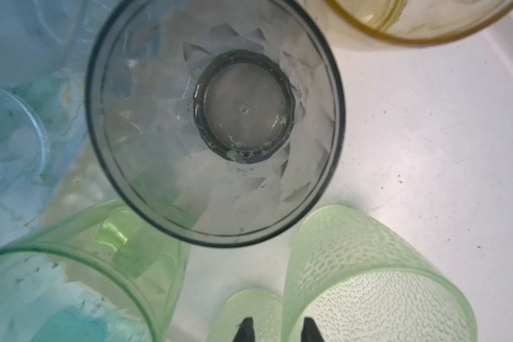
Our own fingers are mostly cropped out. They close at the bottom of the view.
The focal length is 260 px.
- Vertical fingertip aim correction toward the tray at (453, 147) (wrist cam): up
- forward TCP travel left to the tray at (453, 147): 85mm
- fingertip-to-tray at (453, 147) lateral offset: right by 107mm
